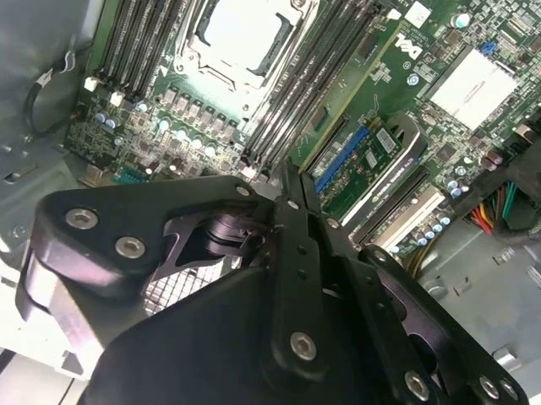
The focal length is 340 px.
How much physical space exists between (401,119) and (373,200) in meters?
0.06

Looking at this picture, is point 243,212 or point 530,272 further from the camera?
point 530,272

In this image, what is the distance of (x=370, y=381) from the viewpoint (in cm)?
7.1

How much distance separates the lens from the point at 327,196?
0.851 ft

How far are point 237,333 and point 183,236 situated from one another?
0.133 ft

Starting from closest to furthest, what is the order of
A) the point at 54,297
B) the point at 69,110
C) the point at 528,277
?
the point at 54,297, the point at 528,277, the point at 69,110

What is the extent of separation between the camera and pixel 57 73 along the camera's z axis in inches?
8.94

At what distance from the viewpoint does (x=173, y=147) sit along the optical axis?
0.923 feet

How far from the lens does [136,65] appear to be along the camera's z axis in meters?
0.25

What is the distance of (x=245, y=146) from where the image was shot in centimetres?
27.6

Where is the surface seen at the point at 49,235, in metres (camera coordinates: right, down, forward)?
(-0.045, 0.007, 0.068)

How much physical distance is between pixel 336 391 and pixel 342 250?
0.06 metres

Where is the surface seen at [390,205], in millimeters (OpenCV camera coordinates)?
(105, 5, 291)

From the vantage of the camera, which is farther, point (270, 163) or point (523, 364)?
point (270, 163)

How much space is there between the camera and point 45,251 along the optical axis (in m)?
0.07

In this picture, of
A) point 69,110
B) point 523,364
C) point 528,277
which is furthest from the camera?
point 69,110

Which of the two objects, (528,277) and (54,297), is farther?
(528,277)

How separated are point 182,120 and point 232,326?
0.23m

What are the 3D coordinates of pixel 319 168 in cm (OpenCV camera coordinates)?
(4.3, -2.7, 28.2)

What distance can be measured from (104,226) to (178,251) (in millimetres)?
29

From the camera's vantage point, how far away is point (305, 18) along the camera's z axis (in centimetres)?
22.4

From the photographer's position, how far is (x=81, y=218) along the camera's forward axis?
74 millimetres

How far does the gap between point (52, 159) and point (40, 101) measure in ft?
0.13
